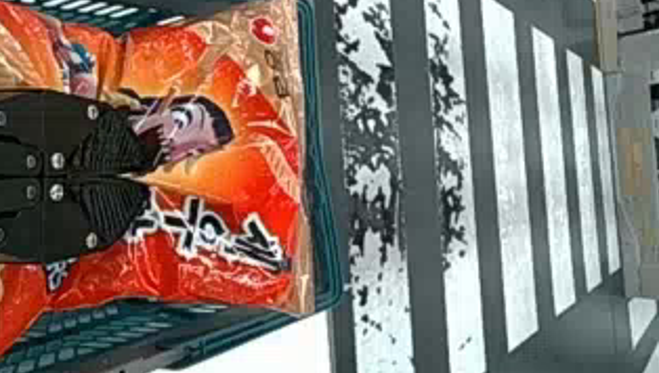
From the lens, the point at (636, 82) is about 623 cm away.
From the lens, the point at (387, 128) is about 201 cm away.
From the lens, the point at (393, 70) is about 208 cm away.
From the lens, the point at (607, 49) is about 533 cm away.
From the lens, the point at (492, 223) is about 279 cm away.
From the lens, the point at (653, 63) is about 540 cm away.
